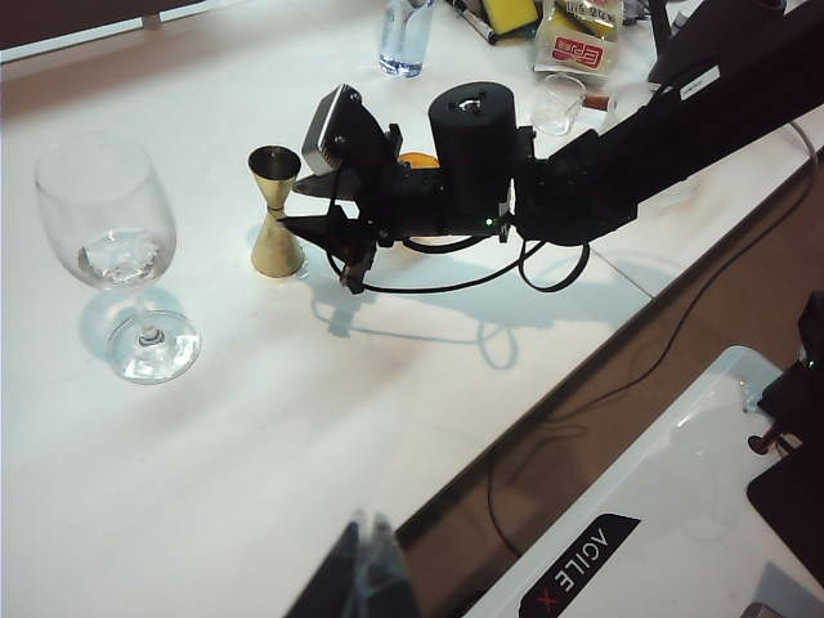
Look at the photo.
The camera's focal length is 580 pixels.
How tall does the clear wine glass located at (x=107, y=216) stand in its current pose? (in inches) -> approximately 7.8 inches
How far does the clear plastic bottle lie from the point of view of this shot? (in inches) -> approximately 29.8 inches
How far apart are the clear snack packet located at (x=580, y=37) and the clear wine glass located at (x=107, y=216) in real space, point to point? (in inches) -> approximately 27.7 inches
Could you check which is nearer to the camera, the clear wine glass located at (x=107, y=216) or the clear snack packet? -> the clear wine glass
